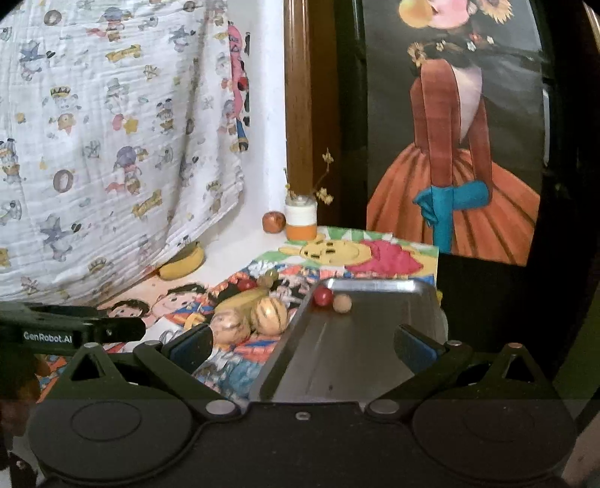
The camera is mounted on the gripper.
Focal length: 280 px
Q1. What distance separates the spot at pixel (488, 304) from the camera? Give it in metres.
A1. 0.834m

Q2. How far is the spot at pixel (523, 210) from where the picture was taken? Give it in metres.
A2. 0.678m

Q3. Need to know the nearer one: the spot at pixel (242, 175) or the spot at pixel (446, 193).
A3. the spot at pixel (242, 175)

